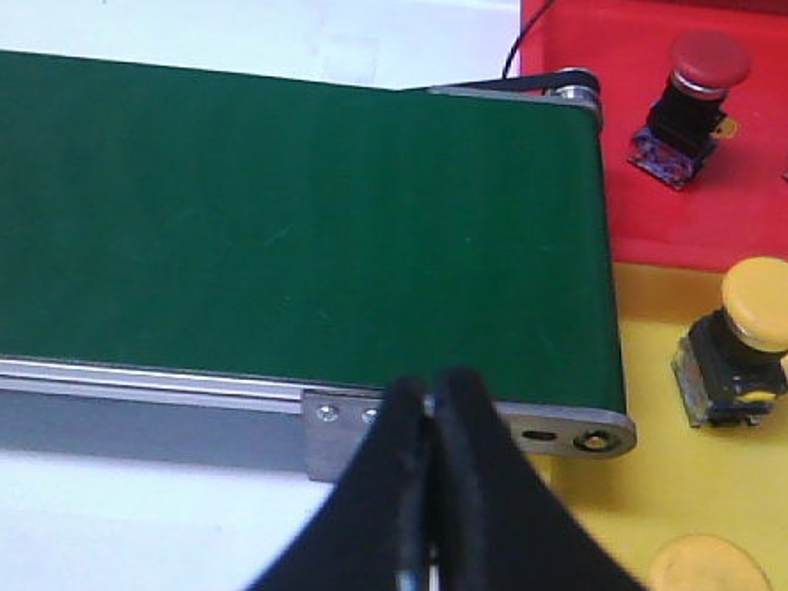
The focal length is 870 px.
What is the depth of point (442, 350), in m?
0.306
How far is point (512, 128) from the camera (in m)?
0.377
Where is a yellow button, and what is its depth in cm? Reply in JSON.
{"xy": [772, 302], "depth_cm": 32.0}
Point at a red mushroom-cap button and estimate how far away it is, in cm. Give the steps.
Position in the image: (709, 59)
Endpoints: (673, 60), (749, 60)
Span in the image = 749 - 673 = 76 px
Real span ≈ 3.6 cm
Distance from the camera = focal length · real span / span in the image = 870 · 3.6 / 76 = 41.2 cm
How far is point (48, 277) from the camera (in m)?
0.311
